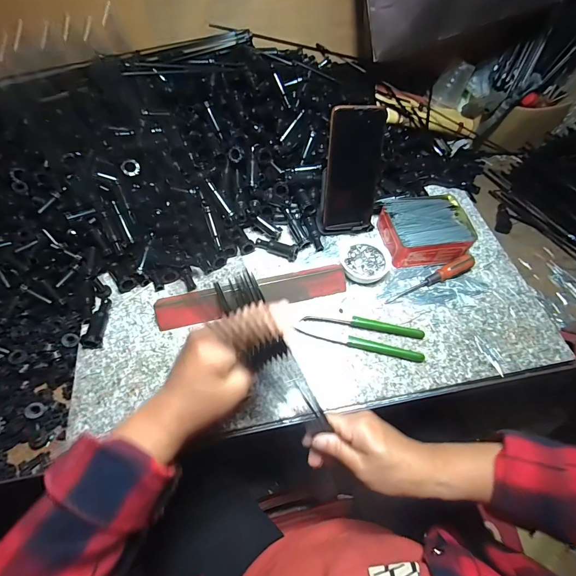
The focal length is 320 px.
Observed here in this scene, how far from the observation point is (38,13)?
19.35 inches

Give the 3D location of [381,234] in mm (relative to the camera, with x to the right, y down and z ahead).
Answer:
(154, -88, 531)

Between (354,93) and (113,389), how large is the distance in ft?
2.089

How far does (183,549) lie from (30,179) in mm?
604

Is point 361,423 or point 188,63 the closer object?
point 361,423

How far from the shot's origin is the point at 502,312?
1.518ft

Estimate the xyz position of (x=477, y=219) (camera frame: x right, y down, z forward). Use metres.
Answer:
(0.331, -0.119, 0.559)

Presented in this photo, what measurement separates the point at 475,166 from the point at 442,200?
21.4 cm

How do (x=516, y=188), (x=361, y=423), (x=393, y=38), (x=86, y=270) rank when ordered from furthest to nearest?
(x=516, y=188) → (x=393, y=38) → (x=86, y=270) → (x=361, y=423)

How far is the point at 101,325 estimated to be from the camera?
0.418 m

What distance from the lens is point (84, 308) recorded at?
1.425 feet

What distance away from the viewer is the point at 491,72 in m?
0.603

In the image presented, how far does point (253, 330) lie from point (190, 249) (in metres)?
0.260

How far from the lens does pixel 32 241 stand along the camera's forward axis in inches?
17.50

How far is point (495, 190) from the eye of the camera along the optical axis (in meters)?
0.644

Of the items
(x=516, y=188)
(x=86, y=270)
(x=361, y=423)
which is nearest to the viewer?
(x=361, y=423)

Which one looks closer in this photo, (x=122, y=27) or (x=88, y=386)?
(x=88, y=386)

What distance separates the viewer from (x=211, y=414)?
25.8 cm

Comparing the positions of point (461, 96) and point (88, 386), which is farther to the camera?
point (461, 96)

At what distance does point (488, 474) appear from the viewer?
0.298m

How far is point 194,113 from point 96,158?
0.168 meters

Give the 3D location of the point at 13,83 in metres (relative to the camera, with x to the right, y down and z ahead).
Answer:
(-0.469, -0.350, 0.565)

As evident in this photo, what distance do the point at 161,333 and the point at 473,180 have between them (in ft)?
2.127
